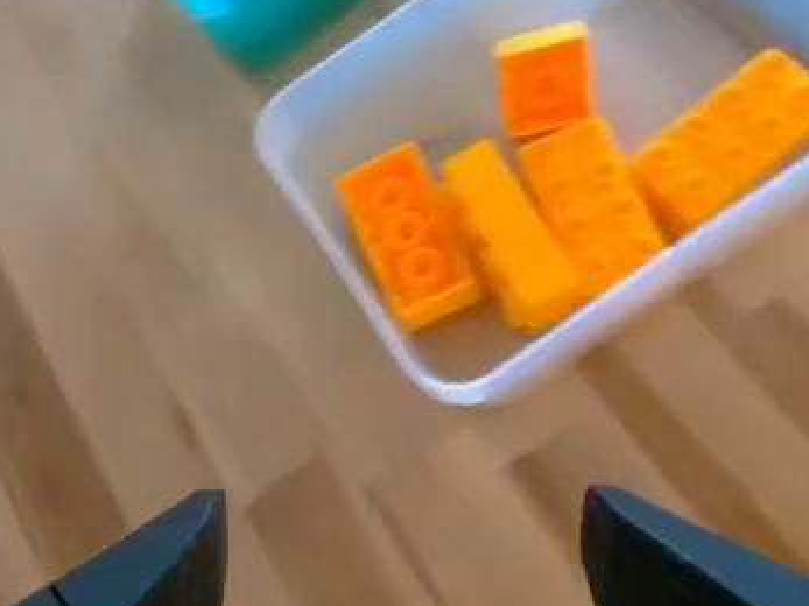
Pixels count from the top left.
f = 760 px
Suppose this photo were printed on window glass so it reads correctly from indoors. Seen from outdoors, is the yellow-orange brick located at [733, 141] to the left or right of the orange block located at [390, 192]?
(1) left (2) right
(1)
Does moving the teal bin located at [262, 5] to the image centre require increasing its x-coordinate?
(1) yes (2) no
(1)
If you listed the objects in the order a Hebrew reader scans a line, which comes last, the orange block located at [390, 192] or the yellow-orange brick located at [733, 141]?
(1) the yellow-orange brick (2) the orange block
(2)
